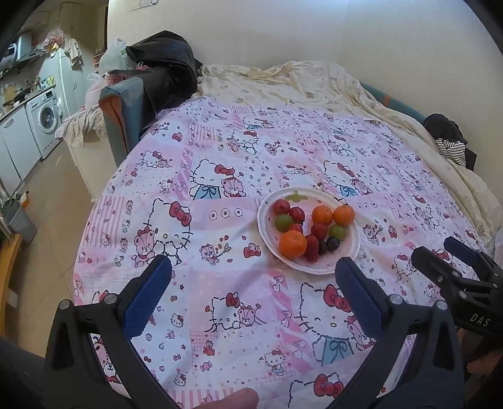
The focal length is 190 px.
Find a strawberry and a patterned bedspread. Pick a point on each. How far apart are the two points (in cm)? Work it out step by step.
Strawberry: pixel (313, 243), depth ≈ 29.7 cm
Patterned bedspread: pixel (236, 320), depth ≈ 21.5 cm
Gap across the image ≈ 14.6 cm
Depth gap = 29.7 - 21.5 = 8.2 cm
Distance = √(gap across the image² + depth gap²) = √(14.6² + 8.2²) = 16.7 cm
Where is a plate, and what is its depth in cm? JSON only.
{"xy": [304, 198], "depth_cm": 39.6}
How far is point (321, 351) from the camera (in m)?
0.173
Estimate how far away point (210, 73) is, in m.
1.163
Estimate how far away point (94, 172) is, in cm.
65.5
